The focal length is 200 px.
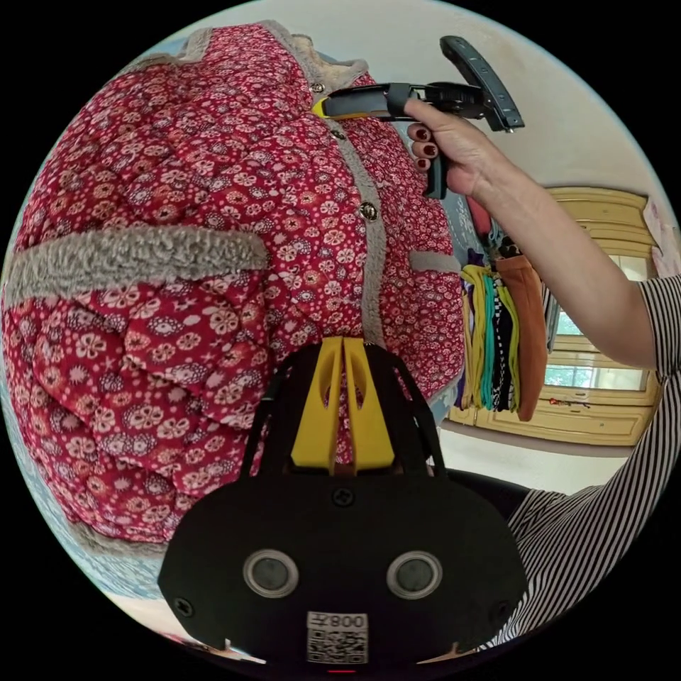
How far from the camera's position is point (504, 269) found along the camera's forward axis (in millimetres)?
487

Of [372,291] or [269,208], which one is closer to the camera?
[269,208]

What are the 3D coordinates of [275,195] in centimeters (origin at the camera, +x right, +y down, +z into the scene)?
(-6.3, -13.9, 14.6)

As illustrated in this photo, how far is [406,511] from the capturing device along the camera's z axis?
42 millimetres

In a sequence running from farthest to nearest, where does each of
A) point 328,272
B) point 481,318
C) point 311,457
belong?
point 481,318, point 328,272, point 311,457

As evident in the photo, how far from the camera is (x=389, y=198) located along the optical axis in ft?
0.90

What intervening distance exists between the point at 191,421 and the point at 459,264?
0.47 meters

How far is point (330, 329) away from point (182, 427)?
6.46 inches

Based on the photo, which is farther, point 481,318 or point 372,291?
point 481,318

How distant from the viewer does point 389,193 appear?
0.920 ft

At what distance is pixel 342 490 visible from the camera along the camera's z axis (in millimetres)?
49

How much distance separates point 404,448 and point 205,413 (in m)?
0.14

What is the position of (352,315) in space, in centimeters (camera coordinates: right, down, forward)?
(0.9, -3.5, 22.4)

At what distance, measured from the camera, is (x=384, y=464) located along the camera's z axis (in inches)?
2.41

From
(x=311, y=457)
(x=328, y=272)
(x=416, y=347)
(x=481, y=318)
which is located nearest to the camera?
(x=311, y=457)

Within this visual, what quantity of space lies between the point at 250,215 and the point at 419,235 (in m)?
0.32

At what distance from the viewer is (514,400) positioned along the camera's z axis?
53.6 cm

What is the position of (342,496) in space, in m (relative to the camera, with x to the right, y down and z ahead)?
(0.000, 0.044, 0.049)

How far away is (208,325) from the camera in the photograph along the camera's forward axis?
0.395 feet

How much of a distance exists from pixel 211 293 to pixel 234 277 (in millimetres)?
20

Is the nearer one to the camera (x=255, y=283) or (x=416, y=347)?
(x=255, y=283)

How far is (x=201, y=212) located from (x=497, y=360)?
0.80 metres

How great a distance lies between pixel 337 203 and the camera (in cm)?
17.7
